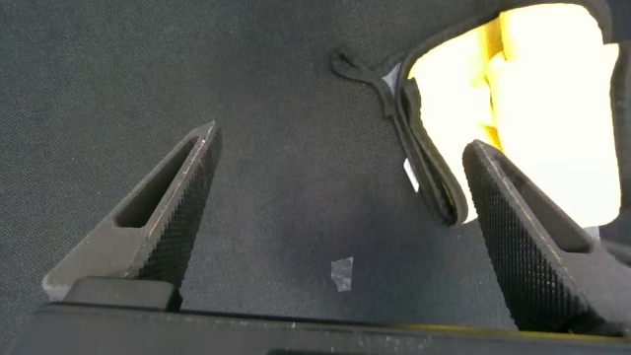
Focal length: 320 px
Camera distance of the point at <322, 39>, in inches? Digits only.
9.9

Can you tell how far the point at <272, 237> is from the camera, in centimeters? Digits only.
24.4

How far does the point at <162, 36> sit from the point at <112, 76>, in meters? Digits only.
0.046

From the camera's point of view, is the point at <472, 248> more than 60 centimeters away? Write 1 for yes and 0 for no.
0

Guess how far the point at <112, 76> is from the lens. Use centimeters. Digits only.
23.1

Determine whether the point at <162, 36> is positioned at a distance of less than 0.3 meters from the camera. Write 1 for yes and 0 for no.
1

